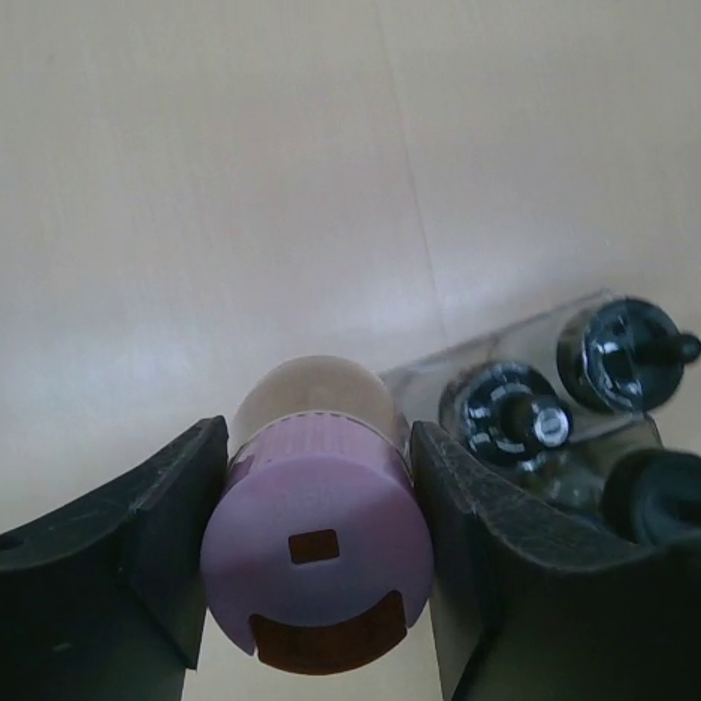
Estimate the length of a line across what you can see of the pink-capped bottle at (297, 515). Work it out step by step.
Actual size ≈ 3.9 cm
Edges: (212, 515), (422, 515)
Size in pixels = 422 − 212 = 210 px
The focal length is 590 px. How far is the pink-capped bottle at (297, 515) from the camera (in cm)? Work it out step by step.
Depth = focal length × actual size ÷ size in pixels = 590 × 3.9 ÷ 210 = 11.0 cm
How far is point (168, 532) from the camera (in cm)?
10.4
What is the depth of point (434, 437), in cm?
12.9
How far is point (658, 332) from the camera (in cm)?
30.2
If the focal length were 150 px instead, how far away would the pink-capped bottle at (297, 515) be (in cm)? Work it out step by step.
Depth = focal length × actual size ÷ size in pixels = 150 × 3.9 ÷ 210 = 2.8 cm
